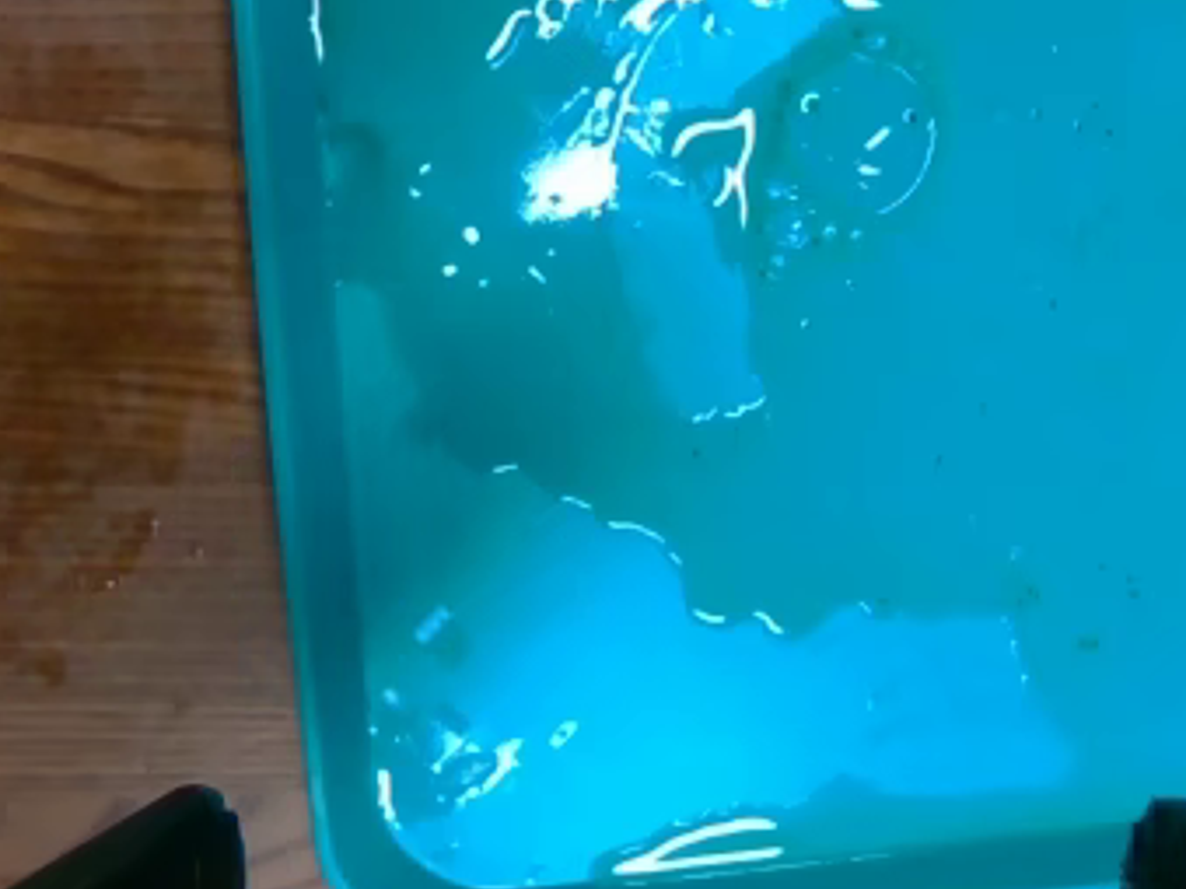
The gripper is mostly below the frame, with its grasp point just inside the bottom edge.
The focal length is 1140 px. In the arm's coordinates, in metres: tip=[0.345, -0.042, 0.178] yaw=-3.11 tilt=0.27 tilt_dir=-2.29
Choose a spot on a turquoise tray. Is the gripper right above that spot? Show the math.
Turquoise tray: at (1023, 253)
Going straight down, the gripper lands at: (534, 395)
Gap right in the picture: about 0.120 m
Gap up in the picture: about 0.032 m
Picture right, in the arm's axes = (cos(yaw), sin(yaw)) = (cos(-3.11), sin(-3.11)) = (-1.000, -0.032)
Picture up, in the arm's axes = (-sin(yaw), cos(yaw)) = (0.032, -1.000)
Move = gap right * picture right + gap up * picture up = 0.120 * (-1.000, -0.032) + 0.032 * (0.032, -1.000) = (-0.119, -0.036) m
Goal = tip + move = (0.345, -0.042) + (-0.119, -0.036) = (0.226, -0.078) m
Distance to move = sqrt((-0.119)^2 + (-0.036)^2) = 0.124 m
Lined up (within 0.02 m)? 0.124 >= 0.02, so no
